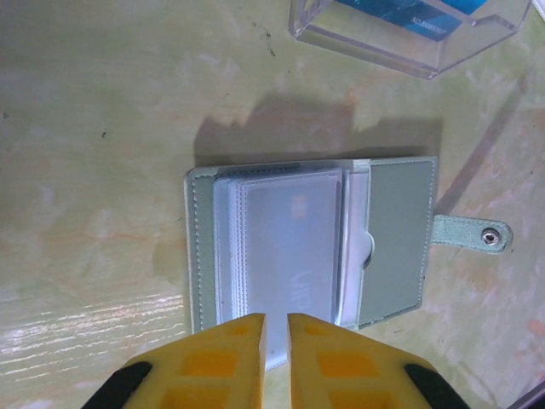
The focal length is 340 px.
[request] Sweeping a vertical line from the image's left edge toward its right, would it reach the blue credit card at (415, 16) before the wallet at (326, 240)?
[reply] no
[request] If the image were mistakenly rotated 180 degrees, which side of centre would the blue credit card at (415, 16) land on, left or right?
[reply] left
